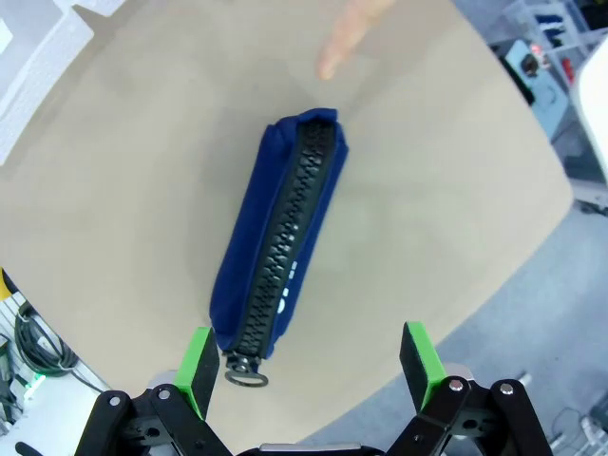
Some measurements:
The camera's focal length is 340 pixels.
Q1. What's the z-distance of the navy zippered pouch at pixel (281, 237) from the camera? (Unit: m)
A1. Approximately 0.233 m

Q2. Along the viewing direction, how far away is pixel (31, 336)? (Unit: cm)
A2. Approximately 46.8 cm

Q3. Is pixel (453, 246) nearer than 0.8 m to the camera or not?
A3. Yes

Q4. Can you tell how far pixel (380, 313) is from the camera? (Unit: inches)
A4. Approximately 13.9 in

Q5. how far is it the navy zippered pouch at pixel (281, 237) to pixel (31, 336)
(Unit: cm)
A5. Approximately 56.6 cm

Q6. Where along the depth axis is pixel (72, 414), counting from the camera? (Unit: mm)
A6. Approximately 441 mm

